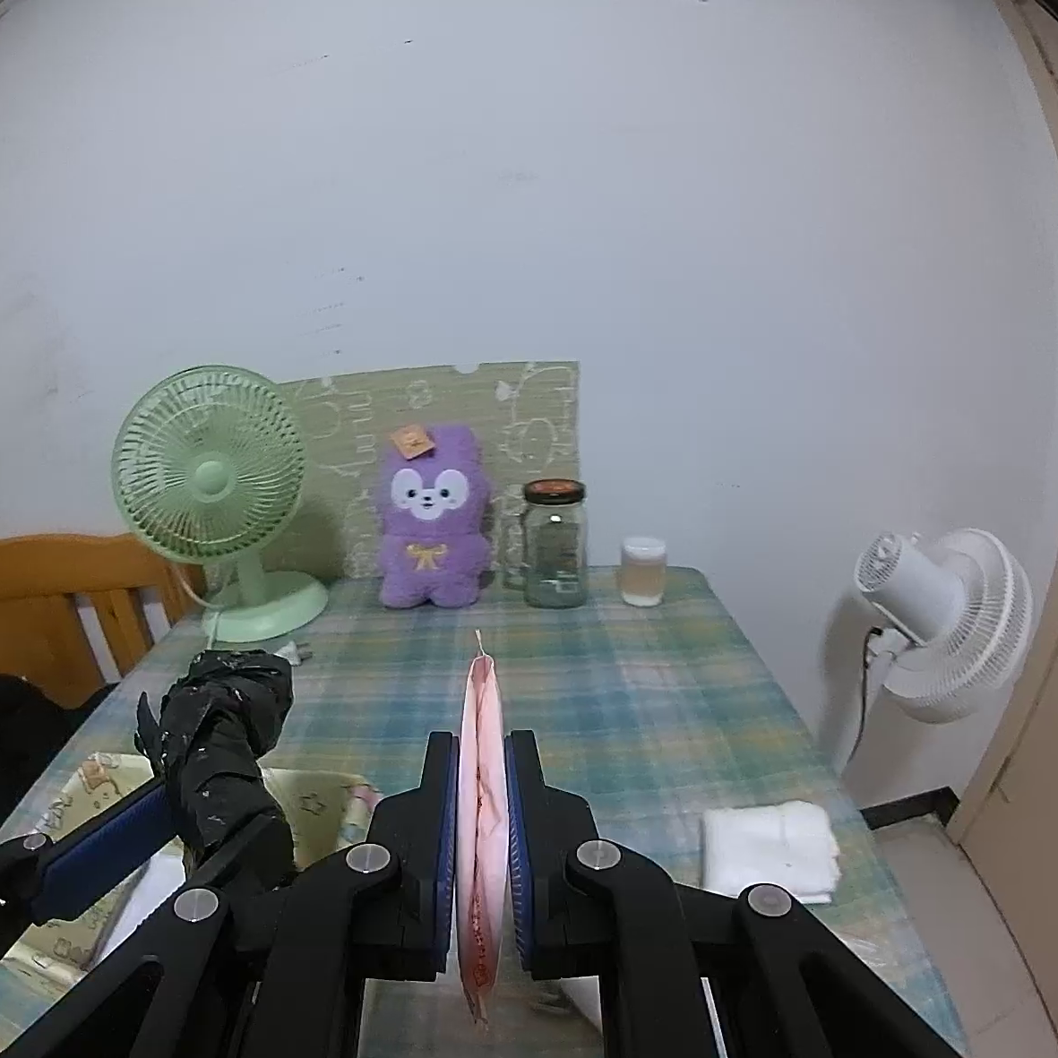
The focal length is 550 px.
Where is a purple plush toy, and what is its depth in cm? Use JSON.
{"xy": [434, 531], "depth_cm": 64.2}
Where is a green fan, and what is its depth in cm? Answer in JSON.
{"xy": [214, 495], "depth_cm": 50.8}
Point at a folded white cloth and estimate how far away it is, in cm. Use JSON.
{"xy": [769, 849], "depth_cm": 28.9}
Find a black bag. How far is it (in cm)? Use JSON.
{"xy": [223, 755], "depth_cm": 13.8}
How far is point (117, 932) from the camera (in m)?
0.263
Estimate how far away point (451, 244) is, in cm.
57.7
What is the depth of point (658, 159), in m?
0.505
